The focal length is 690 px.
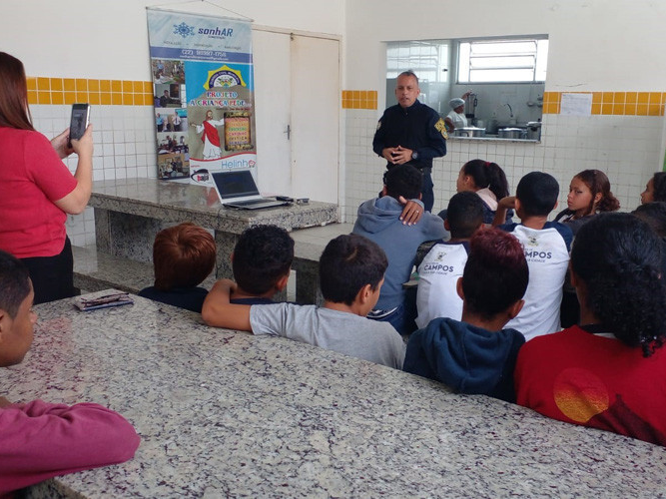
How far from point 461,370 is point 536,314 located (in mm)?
1334

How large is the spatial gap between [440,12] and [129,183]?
401 cm

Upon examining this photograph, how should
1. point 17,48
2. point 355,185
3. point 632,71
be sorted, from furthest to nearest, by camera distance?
point 355,185 → point 632,71 → point 17,48

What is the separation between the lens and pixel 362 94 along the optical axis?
818 cm

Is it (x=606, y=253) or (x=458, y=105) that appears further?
(x=458, y=105)

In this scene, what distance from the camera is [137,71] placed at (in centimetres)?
601

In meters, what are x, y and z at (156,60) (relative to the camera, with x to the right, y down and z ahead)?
(-1.58, -1.69, 6.14)

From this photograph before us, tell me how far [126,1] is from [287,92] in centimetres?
229

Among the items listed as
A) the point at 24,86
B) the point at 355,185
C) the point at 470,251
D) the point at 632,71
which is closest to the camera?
the point at 470,251

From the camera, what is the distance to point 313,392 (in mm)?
1574

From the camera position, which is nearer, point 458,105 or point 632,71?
point 632,71

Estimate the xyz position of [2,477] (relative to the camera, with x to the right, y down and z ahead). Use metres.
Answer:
(-0.57, 0.39, 1.18)

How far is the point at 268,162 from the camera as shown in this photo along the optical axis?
7.65 m

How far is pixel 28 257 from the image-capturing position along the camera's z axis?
256 cm

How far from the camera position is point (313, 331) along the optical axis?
80.6 inches

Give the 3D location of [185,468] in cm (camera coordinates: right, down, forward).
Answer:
(-26, 39, 123)

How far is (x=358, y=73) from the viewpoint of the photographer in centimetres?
816

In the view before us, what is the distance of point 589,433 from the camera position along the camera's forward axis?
1.42 metres

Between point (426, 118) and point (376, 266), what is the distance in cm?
344

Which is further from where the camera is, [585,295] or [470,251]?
[470,251]

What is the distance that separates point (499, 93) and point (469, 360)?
8.80m

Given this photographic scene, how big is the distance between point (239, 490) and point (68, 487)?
0.30 metres

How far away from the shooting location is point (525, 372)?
1629 millimetres
